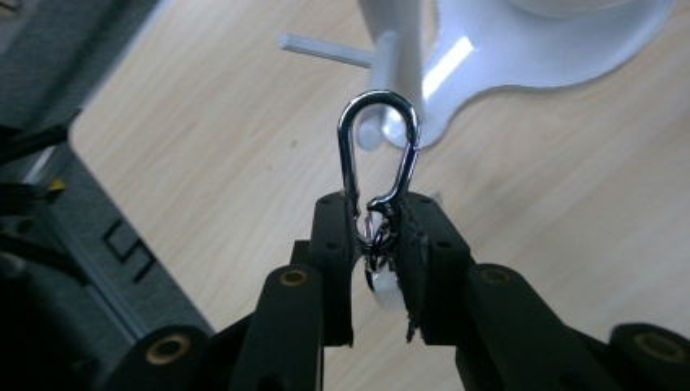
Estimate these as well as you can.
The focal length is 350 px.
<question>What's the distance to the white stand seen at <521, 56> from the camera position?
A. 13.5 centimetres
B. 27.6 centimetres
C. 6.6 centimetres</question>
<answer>B</answer>
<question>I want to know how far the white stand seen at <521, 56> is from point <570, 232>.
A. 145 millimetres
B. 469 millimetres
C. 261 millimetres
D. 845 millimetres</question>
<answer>A</answer>
